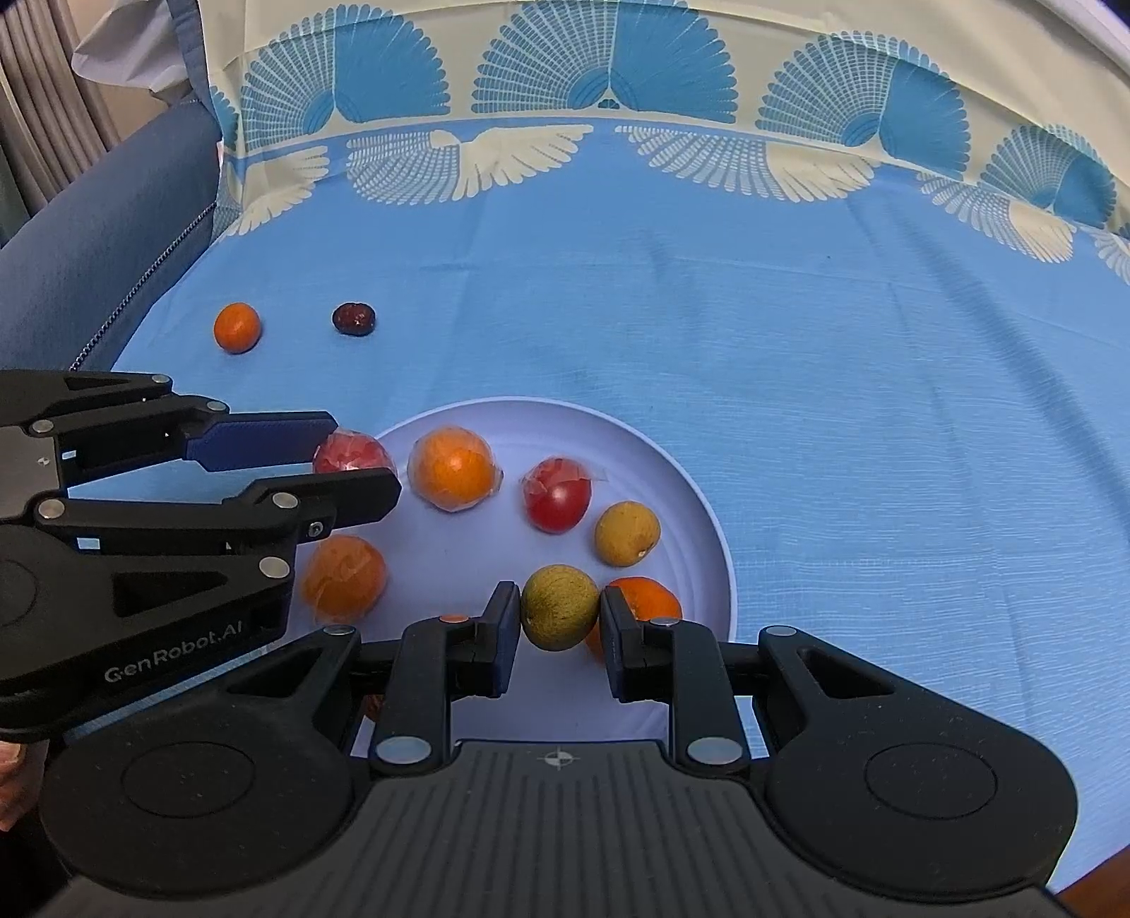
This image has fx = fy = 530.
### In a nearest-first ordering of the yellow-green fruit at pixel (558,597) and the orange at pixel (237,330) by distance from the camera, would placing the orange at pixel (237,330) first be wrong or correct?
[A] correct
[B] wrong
B

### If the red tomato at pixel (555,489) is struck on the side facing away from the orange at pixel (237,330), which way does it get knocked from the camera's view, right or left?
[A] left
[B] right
A

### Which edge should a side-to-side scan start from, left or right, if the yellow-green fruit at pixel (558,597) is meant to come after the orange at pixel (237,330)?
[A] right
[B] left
B

